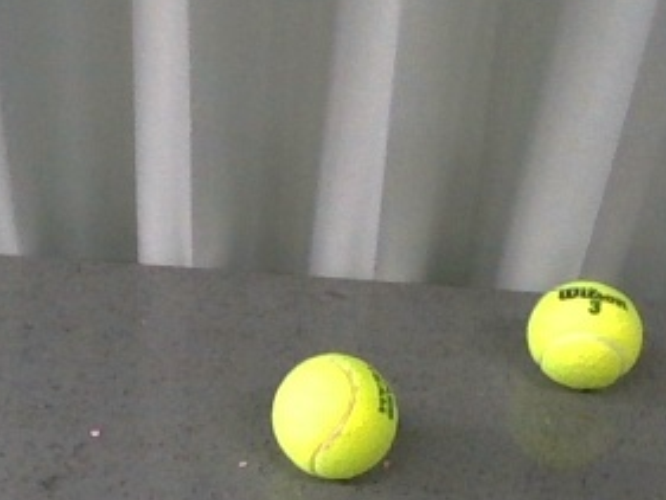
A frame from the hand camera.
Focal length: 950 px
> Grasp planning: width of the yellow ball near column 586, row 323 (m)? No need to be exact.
It measures about 0.07 m.
